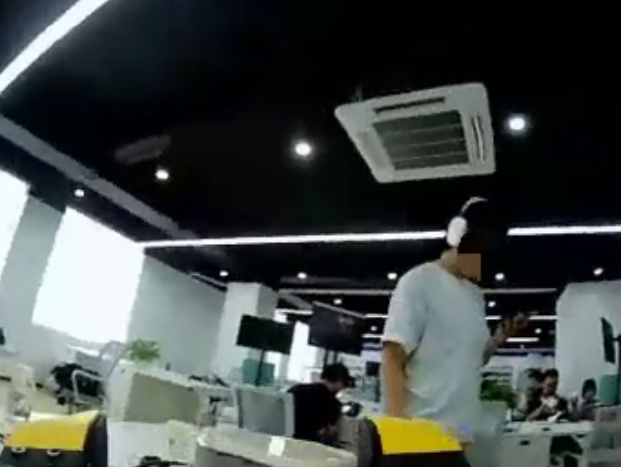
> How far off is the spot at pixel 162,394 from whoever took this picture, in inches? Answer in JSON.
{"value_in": 128.5}
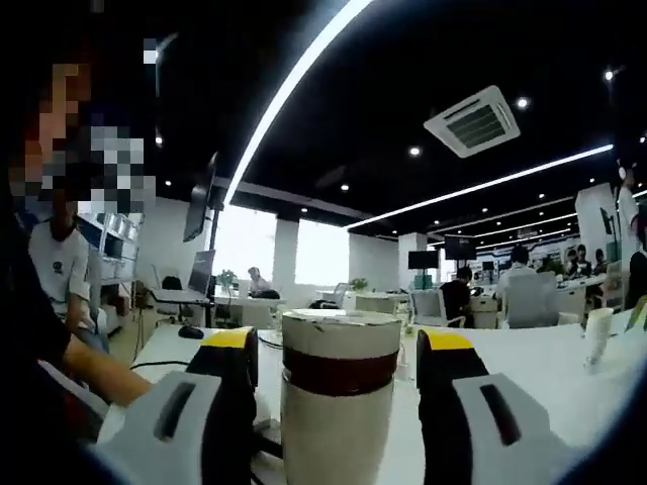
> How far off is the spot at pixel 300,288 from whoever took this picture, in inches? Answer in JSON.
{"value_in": 188.1}
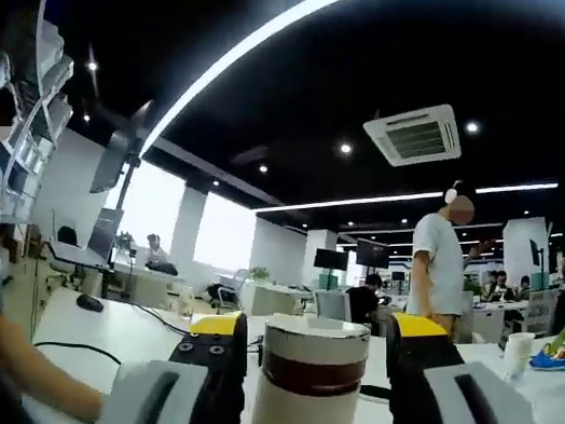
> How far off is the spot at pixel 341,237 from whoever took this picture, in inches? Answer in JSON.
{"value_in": 215.8}
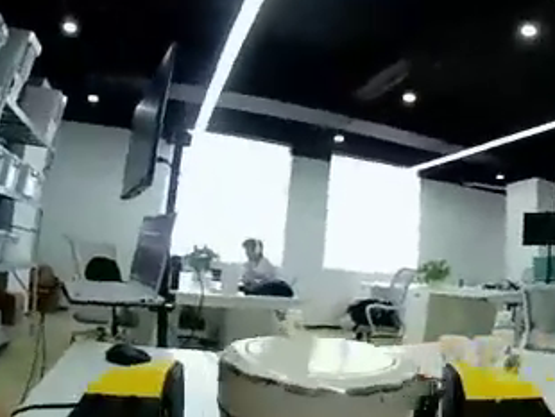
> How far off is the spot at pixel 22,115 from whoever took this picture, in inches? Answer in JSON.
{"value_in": 86.2}
